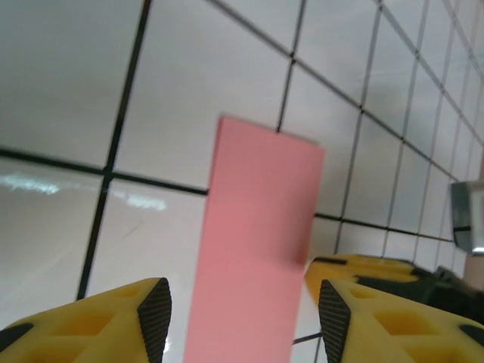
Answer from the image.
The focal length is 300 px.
how much further forward from the jaw tips to the pink paper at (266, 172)
Use a full sentence. Answer: The approach depth from the fingertips to the pink paper is about 4.3 inches.
Which way is the pink paper from the gripper, left or right? Use a full sentence. Answer: The side of the gripper that the pink paper is on is the right.
